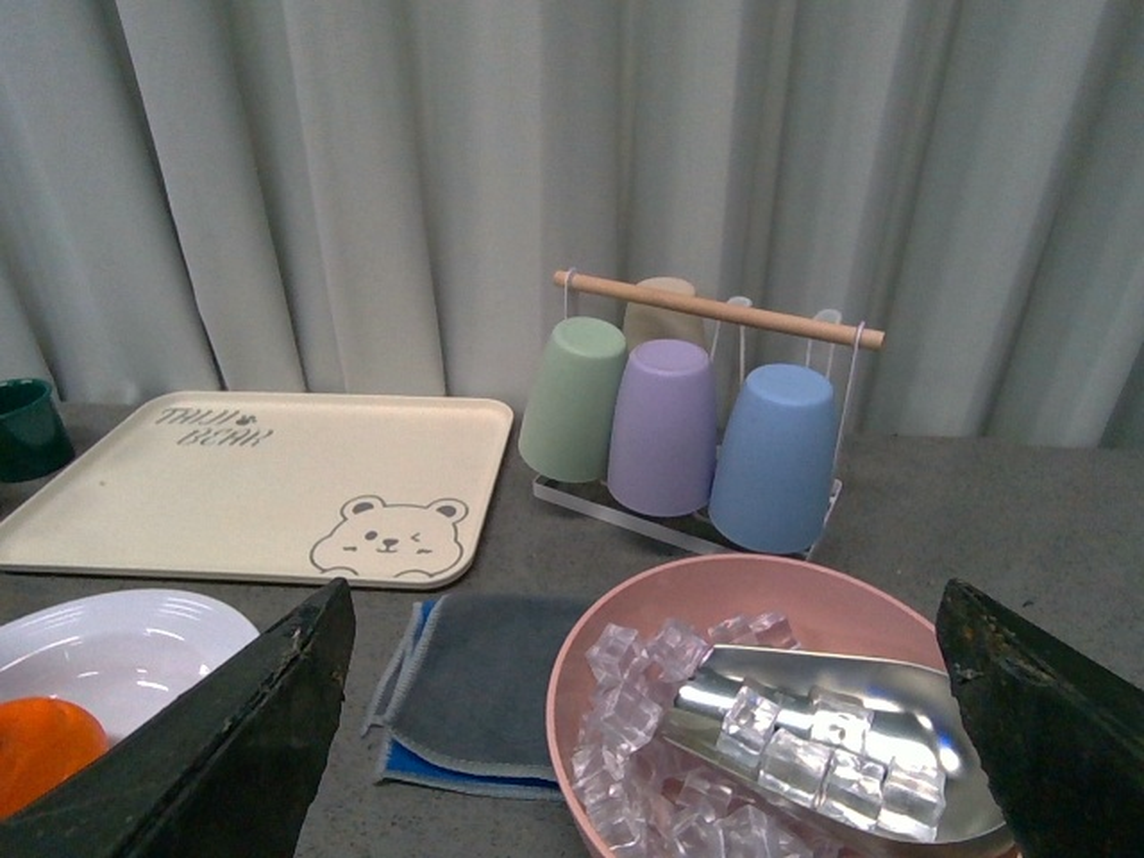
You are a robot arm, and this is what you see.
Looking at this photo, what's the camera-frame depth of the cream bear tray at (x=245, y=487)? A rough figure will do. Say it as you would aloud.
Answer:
six hundred fourteen millimetres
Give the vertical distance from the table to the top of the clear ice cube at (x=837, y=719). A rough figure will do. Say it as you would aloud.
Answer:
ninety-one millimetres
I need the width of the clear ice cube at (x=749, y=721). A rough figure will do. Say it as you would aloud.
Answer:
twenty millimetres
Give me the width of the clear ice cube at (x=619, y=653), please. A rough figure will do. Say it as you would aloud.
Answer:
twenty-nine millimetres
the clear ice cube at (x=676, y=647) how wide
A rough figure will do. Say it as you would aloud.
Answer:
twenty-five millimetres
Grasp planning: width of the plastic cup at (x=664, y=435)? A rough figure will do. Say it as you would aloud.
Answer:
sixty-seven millimetres
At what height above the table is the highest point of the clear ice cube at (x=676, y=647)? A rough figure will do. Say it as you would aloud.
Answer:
eighty-two millimetres
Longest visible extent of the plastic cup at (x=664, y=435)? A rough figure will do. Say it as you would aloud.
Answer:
one hundred twenty-two millimetres
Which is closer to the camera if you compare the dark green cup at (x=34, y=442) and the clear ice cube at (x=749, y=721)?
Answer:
the clear ice cube
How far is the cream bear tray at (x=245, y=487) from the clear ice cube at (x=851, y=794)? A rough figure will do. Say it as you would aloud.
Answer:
five hundred twenty-five millimetres
